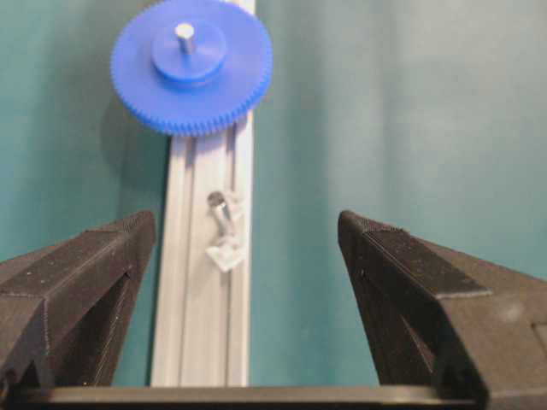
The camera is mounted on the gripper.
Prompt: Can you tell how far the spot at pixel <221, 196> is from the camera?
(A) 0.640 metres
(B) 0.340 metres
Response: (B)

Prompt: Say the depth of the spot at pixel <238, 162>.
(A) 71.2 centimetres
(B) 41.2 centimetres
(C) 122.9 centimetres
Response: (B)

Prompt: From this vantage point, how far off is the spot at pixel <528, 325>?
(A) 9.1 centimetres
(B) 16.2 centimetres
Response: (A)

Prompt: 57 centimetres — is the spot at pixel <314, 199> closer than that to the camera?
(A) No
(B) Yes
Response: (B)

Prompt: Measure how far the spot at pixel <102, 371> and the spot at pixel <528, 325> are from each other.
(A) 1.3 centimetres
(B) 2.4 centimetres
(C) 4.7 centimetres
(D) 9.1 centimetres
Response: (D)

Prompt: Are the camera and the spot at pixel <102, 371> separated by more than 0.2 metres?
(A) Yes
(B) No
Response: (B)

